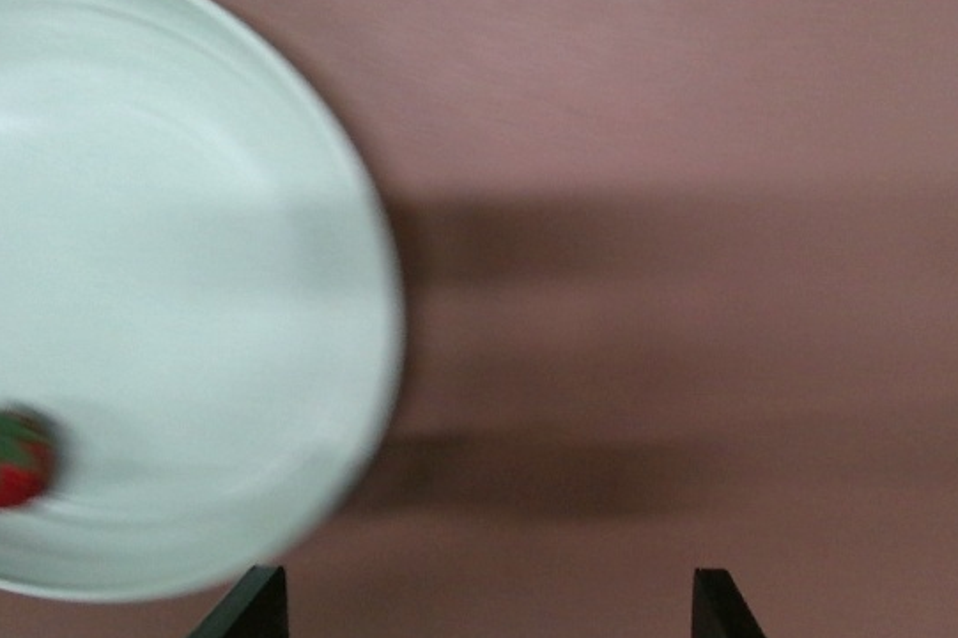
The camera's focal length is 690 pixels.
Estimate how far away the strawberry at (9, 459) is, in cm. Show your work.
Physical span ≈ 3.1 cm
Endpoints: (9, 410), (9, 505)
Apparent span = 505 - 410 = 95 px
Distance from the camera = focal length · physical span / apparent span = 690 · 3.1 / 95 = 22.5 cm
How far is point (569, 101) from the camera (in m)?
0.212
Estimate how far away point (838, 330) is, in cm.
23.4
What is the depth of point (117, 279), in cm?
21.7
